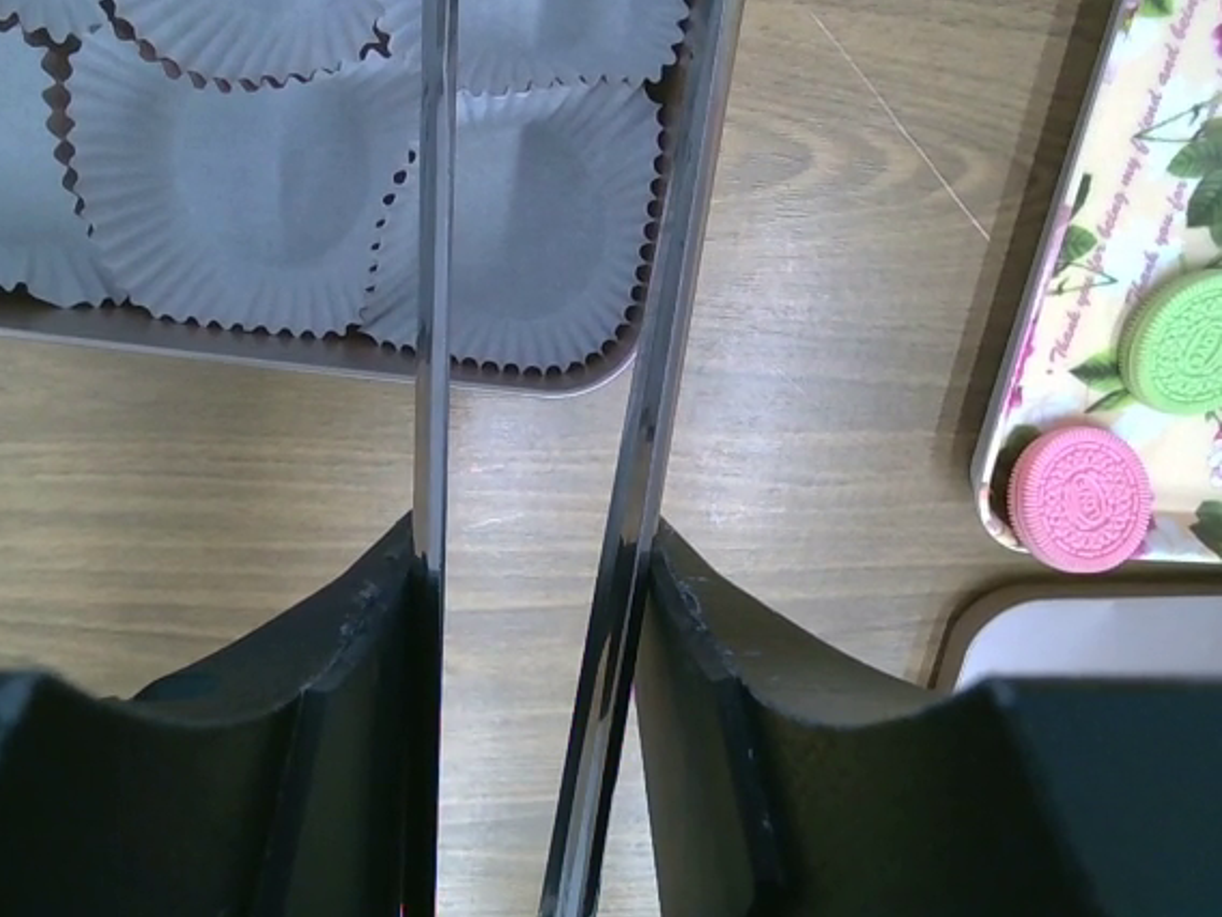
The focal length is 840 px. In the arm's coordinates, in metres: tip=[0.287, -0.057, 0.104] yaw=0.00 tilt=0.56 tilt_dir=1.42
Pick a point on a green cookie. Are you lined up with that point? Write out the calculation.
Green cookie: at (1171, 336)
Going straight down, the gripper lands at: (501, 381)
Gap right in the image ≈ 0.196 m
Gap up in the image ≈ 0.011 m
Image right, in the arm's axes = (cos(yaw), sin(yaw)) = (cos(0.00), sin(0.00)) = (1.000, 0.000)
Image up, in the arm's axes = (-sin(yaw), cos(yaw)) = (0.000, 1.000)
Move = gap right * image right + gap up * image up = 0.196 * (1.000, 0.000) + 0.011 * (0.000, 1.000) = (0.196, 0.011) m
Target = tip + move = (0.287, -0.057) + (0.196, 0.011) = (0.483, -0.046) m
Length of the move = sqrt(0.196^2 + 0.011^2) = 0.196 m
Lined up (within 0.02 m)? 0.196 >= 0.02, so no
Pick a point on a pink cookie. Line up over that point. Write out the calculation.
Pink cookie: at (1081, 498)
Going straight down, the gripper lands at: (501, 381)
Gap right in the image ≈ 0.175 m
Gap up in the image ≈ -0.038 m
Image right, in the arm's axes = (cos(yaw), sin(yaw)) = (cos(0.00), sin(0.00)) = (1.000, 0.000)
Image up, in the arm's axes = (-sin(yaw), cos(yaw)) = (0.000, 1.000)
Move = gap right * image right + gap up * image up = 0.175 * (1.000, 0.000) + (-0.038) * (0.000, 1.000) = (0.175, -0.038) m
Target = tip + move = (0.287, -0.057) + (0.175, -0.038) = (0.462, -0.095) m
Length of the move = sqrt(0.175^2 + (-0.038)^2) = 0.179 m
Lined up already (within 0.02 m)? 0.179 >= 0.02, so no
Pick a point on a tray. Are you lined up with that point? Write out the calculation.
Tray: at (1124, 233)
Going straight down, the gripper lands at: (501, 381)
Gap right in the image ≈ 0.180 m
Gap up in the image ≈ 0.040 m
Image right, in the arm's axes = (cos(yaw), sin(yaw)) = (cos(0.00), sin(0.00)) = (1.000, 0.000)
Image up, in the arm's axes = (-sin(yaw), cos(yaw)) = (0.000, 1.000)
Move = gap right * image right + gap up * image up = 0.180 * (1.000, 0.000) + 0.040 * (0.000, 1.000) = (0.180, 0.040) m
Target = tip + move = (0.287, -0.057) + (0.180, 0.040) = (0.467, -0.017) m
Length of the move = sqrt(0.180^2 + 0.040^2) = 0.184 m
Lined up (within 0.02 m)? 0.184 >= 0.02, so no
